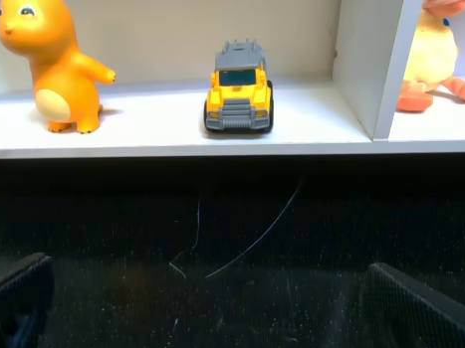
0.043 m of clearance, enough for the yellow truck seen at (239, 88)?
No.

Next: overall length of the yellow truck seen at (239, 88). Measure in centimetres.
8.1

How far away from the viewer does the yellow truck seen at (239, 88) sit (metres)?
0.286

